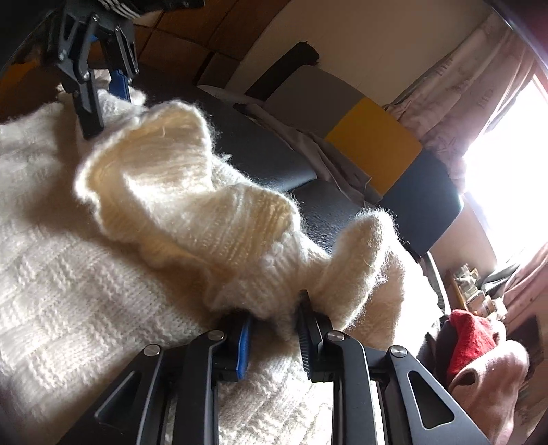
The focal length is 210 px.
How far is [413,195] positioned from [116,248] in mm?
1028

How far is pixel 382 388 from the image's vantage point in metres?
0.057

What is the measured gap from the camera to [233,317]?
92mm

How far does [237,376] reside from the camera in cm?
6.2

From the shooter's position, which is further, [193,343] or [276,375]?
[276,375]

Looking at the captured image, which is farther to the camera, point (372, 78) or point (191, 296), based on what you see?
point (372, 78)

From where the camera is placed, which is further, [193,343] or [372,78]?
[372,78]

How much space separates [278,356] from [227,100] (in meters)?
0.951

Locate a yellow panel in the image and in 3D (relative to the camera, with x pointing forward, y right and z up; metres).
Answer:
(373, 147), at (0.808, 0.454, 0.416)

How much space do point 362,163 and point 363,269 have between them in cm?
89.2

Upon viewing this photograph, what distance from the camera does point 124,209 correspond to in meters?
0.097

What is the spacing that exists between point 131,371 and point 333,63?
143.7 cm

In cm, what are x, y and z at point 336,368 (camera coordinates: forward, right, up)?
(6.4, 2.3, -4.7)

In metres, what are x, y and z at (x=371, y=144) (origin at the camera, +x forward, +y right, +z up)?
(0.808, 0.445, 0.429)

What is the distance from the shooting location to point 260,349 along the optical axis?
100mm

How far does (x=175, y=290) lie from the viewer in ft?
0.333

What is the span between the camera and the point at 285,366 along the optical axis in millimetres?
101

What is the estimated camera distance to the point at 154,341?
0.262ft
